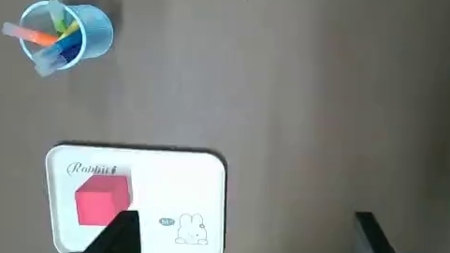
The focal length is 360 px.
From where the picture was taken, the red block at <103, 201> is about 57.3 centimetres away.
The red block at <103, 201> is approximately 8.3 centimetres in width.
